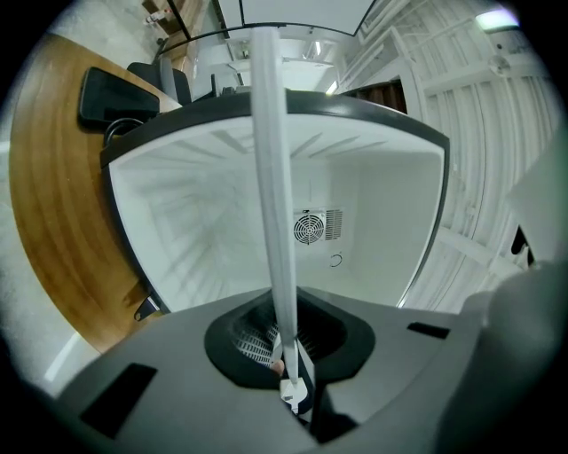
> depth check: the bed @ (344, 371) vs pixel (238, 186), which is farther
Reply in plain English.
I'd need a view that shows the bed, and this one doesn't.
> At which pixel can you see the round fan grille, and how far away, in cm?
(313, 228), 35.1 cm
